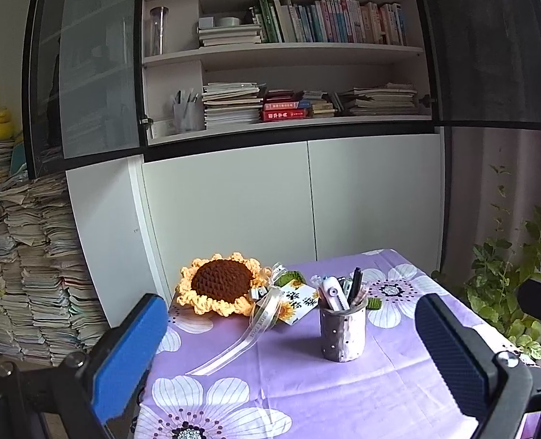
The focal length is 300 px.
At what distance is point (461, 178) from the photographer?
3.098ft

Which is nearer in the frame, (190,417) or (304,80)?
(190,417)

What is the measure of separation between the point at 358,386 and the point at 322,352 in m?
0.09

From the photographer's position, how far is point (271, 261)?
3.208 ft

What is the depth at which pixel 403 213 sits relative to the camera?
39.33 inches

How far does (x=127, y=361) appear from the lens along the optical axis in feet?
0.26

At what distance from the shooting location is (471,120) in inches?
30.17

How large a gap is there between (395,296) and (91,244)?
2.857 feet

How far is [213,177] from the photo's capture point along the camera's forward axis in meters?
0.88

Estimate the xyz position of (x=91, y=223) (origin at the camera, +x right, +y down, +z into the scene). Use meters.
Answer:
(-0.559, 0.017, 0.802)

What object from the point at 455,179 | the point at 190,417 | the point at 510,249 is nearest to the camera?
the point at 190,417

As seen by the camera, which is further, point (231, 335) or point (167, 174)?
point (167, 174)

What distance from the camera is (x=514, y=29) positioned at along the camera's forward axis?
48.2cm

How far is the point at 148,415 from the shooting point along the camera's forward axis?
0.33m

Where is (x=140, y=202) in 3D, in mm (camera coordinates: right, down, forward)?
(-395, -49, 840)

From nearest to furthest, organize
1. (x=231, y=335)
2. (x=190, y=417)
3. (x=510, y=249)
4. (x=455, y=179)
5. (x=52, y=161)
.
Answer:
1. (x=190, y=417)
2. (x=52, y=161)
3. (x=231, y=335)
4. (x=510, y=249)
5. (x=455, y=179)

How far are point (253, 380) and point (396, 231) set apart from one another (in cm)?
81.3

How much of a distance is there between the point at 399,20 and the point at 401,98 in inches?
13.98

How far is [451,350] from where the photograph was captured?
0.247 feet

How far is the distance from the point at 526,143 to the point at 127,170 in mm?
1175

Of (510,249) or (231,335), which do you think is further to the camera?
(510,249)

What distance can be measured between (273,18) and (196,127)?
50.0cm

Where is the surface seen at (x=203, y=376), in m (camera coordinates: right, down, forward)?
(-0.107, 0.243, 0.408)
